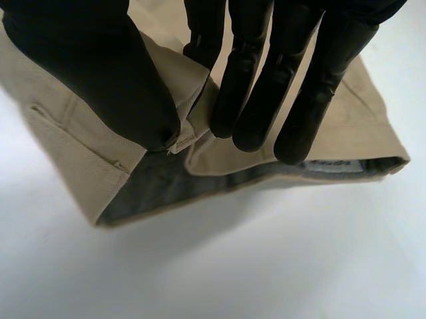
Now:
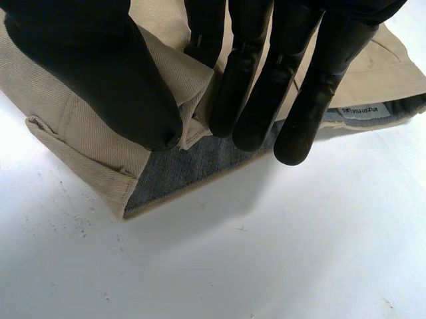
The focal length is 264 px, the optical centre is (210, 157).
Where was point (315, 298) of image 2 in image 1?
[256, 308]
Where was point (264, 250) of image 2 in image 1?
[213, 262]
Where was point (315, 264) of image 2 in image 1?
[261, 278]
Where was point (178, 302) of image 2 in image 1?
[128, 300]
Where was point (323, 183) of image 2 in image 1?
[280, 204]
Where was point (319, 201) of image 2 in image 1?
[274, 220]
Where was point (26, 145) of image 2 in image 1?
[11, 157]
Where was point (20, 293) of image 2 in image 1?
out of view
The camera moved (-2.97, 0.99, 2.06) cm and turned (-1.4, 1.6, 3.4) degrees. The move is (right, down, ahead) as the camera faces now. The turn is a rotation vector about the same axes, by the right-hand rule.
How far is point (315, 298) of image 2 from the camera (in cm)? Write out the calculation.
Match in image 1: (256, 308)
Lens distortion: small
Without the rotation = (256, 308) rotated by (1.4, -1.6, -3.4) degrees = (256, 296)
Parallax in x = 256 - 315 = -59 px
Pixels from centre = 256 - 210 = 46 px
Depth = (focal length * move right - pixels from centre * move ahead) / parallax = (264 * (-2.97) - 46 * 2.06) / (-59) = (-784.08 - 94.76) / (-59) = -878.84 / (-59) = 14.9 cm
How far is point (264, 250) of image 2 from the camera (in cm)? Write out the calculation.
Match in image 1: (213, 262)
Lens distortion: small
Without the rotation = (213, 262) rotated by (1.4, -1.6, -3.4) degrees = (212, 254)
Parallax in x = 212 - 264 = -52 px
Pixels from centre = 212 - 210 = 2 px
Depth = (focal length * move right - pixels from centre * move ahead) / parallax = (264 * (-2.97) - 2 * 2.06) / (-52) = (-784.08 - 4.12) / (-52) = -788.2 / (-52) = 15.2 cm
